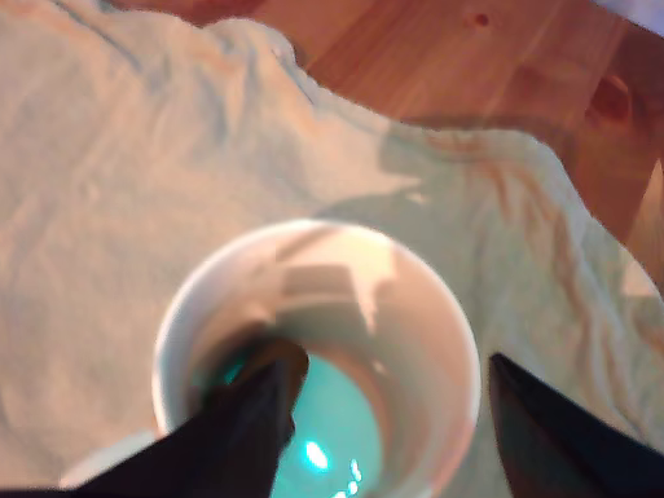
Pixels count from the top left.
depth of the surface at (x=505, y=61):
33.7 cm
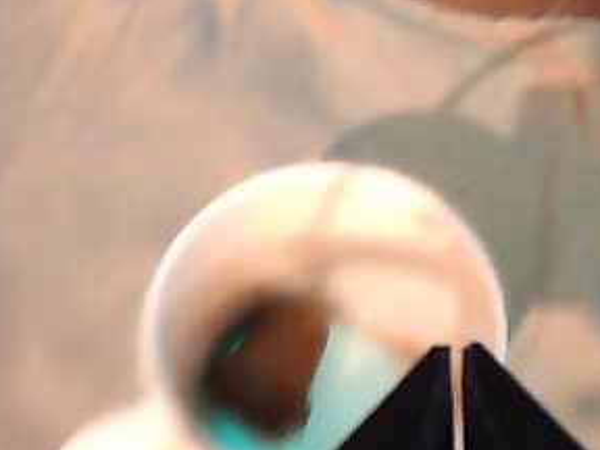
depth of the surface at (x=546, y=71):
32.0 cm
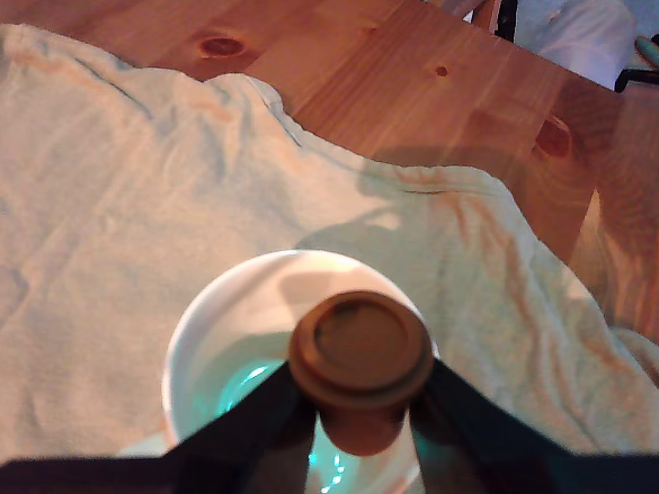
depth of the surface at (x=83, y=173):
26.0 cm
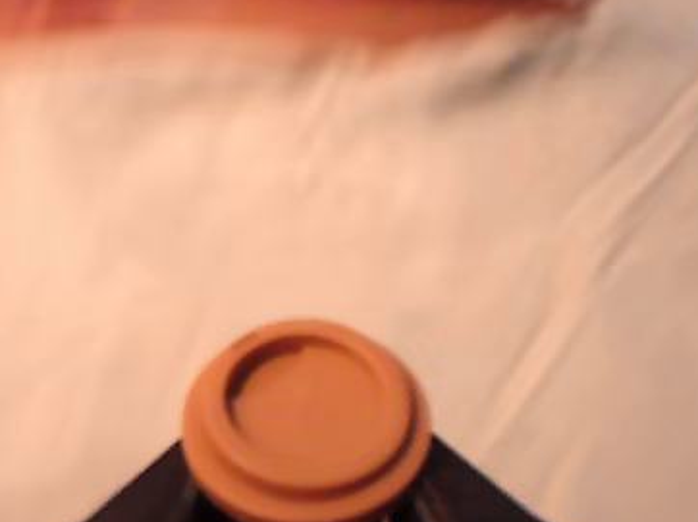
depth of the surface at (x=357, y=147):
33.1 cm
